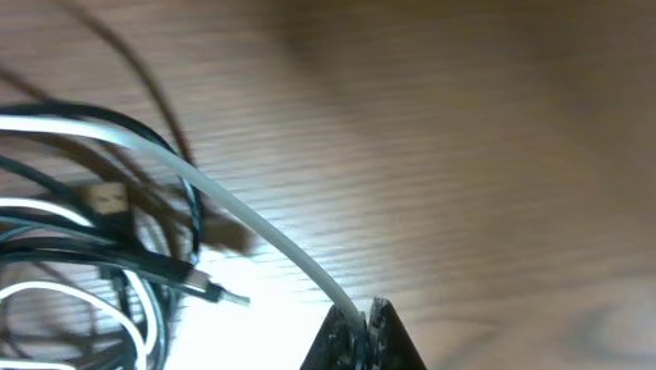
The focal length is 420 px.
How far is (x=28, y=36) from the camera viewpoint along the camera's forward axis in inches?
6.67

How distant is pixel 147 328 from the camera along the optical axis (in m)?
0.196

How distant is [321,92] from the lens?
189 millimetres

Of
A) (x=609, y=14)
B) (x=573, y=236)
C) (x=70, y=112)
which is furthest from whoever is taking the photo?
(x=573, y=236)

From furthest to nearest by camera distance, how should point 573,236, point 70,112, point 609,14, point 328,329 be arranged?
point 573,236
point 609,14
point 70,112
point 328,329

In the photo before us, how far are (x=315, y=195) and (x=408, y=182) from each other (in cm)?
4.7

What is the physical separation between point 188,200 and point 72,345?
8.7 cm

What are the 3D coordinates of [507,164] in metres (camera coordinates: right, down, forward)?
(0.093, -0.011, 0.210)

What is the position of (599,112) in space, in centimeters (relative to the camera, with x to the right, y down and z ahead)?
(14.4, -3.9, 21.1)

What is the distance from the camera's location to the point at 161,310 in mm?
193

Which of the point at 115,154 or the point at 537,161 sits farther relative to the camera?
the point at 537,161

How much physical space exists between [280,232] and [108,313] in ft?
0.273

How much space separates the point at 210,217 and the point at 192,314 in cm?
4.9

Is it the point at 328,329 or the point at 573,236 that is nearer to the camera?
the point at 328,329

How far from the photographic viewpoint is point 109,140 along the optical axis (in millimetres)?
181

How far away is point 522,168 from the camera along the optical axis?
211 millimetres

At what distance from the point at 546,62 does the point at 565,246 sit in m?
0.102

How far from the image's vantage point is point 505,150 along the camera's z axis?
0.682 feet

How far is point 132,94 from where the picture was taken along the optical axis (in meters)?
0.179

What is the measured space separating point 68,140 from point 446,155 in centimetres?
16.9

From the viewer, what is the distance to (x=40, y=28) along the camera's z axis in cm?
16.9

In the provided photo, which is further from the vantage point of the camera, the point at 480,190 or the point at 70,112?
the point at 480,190

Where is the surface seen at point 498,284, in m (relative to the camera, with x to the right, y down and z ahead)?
(0.094, 0.055, 0.223)
